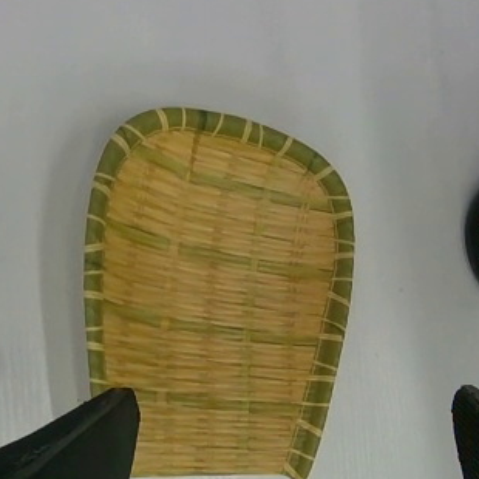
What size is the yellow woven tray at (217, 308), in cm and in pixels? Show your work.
True size ≈ 20.7 cm
Opposite edges: (209, 475), (225, 115)
Size in the image = √((225 - 209)² + (475 - 115)²) = 360 px
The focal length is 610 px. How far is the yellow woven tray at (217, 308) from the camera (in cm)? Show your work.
Depth = focal length · true size / size in the image = 610 · 20.7 / 360 = 35.1 cm
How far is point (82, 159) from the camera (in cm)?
33.8
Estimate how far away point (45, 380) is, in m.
0.325
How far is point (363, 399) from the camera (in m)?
0.434
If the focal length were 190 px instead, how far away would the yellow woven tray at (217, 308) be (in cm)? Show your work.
Depth = focal length · true size / size in the image = 190 · 20.7 / 360 = 10.9 cm
